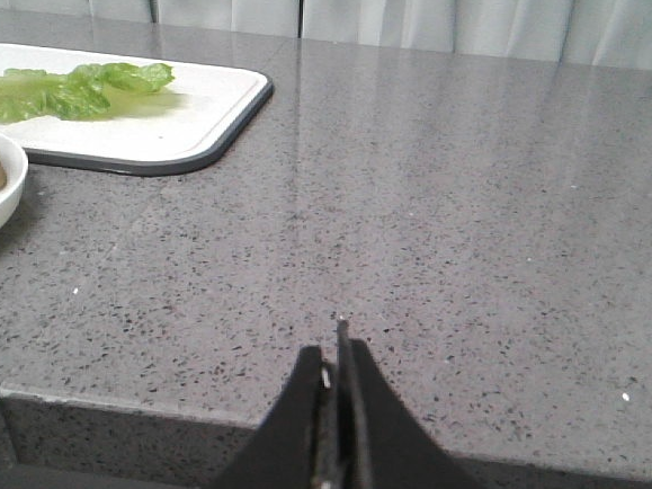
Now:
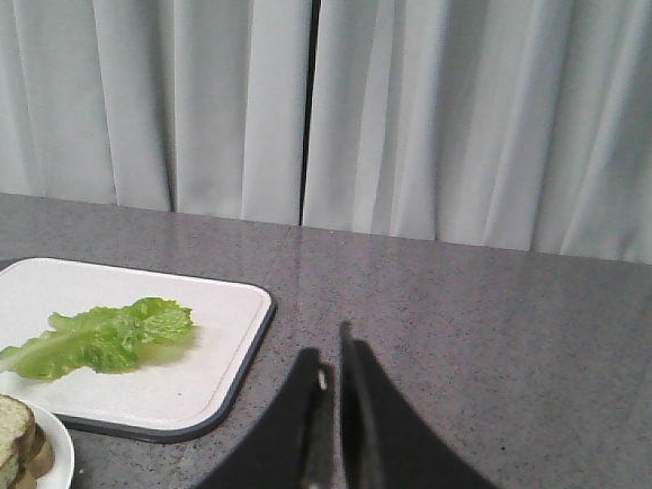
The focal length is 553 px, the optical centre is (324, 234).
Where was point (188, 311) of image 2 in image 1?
[169, 68]
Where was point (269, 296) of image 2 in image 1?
[266, 78]
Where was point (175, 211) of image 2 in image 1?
[156, 22]
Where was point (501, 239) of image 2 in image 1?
[527, 49]
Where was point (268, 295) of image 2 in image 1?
[264, 77]
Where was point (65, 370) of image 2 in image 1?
[25, 115]
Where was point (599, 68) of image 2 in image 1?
out of view
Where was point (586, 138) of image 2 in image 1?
out of view
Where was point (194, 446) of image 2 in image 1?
[179, 180]
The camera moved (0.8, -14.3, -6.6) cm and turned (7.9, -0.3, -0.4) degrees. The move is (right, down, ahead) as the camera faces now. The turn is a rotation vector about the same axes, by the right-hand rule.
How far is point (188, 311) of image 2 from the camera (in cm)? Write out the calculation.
In image 1: (169, 68)
Lens distortion: small
With the camera's turn undone = (169, 68) rotated by (-7.9, 0.3, 0.4) degrees = (178, 147)
Parallax in y = 147 - 311 = -164 px
Pixels from centre = 147 - 234 = -87 px
Depth = (focal length · move down - pixels from centre · move ahead) / parallax = (553 · (-14.3) - (-87) · (-6.6)) / (-164) = (-7907.9 - 574.2) / (-164) = -8482.1 / (-164) = 51.7 cm
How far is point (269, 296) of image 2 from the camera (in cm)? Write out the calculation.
In image 1: (266, 78)
Lens distortion: small
With the camera's turn undone = (266, 78) rotated by (-7.9, 0.3, 0.4) degrees = (271, 157)
Parallax in y = 157 - 296 = -139 px
Pixels from centre = 157 - 234 = -77 px
Depth = (focal length · move down - pixels from centre · move ahead) / parallax = (553 · (-14.3) - (-77) · (-6.6)) / (-139) = (-7907.9 - 508.2) / (-139) = -8416.1 / (-139) = 60.5 cm
